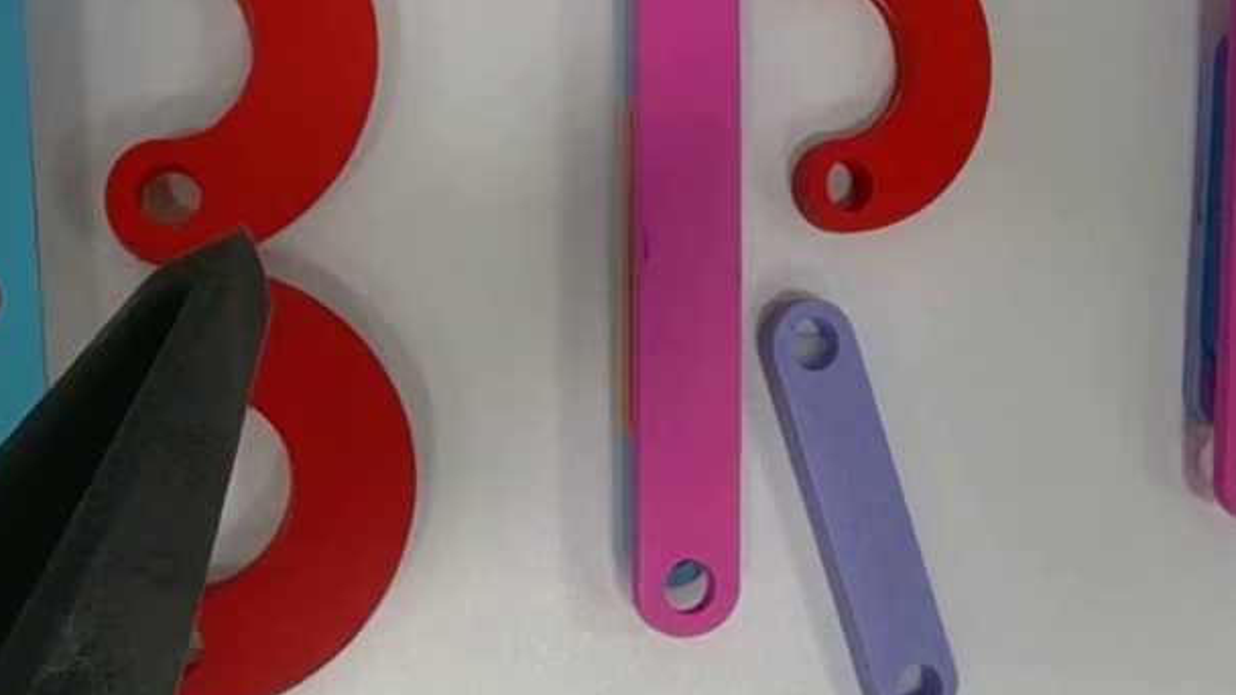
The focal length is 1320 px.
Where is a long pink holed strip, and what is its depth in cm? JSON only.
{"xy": [688, 332], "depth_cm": 23.5}
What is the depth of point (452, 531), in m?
0.23
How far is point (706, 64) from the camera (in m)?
0.23
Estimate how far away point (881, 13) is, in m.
0.26
